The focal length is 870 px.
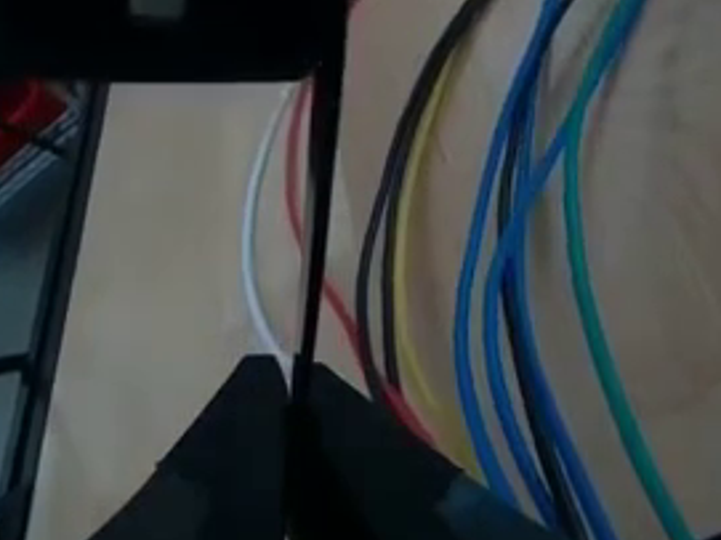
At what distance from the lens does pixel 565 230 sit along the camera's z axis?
180 millimetres

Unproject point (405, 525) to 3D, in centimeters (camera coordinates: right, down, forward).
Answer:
(0.3, 1.9, 6.8)

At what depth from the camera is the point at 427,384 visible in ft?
0.590

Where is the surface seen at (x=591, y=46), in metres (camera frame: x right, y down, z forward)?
(0.050, -0.050, 0.204)

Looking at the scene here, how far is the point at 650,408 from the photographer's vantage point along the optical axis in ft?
0.492

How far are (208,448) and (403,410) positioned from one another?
10.5 centimetres

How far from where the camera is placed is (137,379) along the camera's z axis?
0.244m

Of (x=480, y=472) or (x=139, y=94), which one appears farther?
(x=139, y=94)

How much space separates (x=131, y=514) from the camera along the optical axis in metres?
0.065

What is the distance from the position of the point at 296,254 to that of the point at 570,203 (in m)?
0.075

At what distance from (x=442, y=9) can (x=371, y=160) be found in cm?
5.2

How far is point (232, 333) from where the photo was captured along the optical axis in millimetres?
227

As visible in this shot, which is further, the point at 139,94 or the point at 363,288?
the point at 139,94

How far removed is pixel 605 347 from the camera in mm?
161

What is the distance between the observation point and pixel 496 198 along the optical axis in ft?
0.643

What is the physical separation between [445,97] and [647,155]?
0.063 metres

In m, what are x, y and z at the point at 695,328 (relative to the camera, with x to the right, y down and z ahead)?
(0.053, 0.009, 0.153)

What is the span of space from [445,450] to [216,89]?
0.185 m

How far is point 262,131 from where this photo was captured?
27.5cm

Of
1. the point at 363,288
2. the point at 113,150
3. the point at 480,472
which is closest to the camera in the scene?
the point at 480,472

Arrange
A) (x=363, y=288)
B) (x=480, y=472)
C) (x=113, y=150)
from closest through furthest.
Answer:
(x=480, y=472) < (x=363, y=288) < (x=113, y=150)

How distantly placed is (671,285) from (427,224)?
6.0 centimetres

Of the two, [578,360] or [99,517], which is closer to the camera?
[578,360]
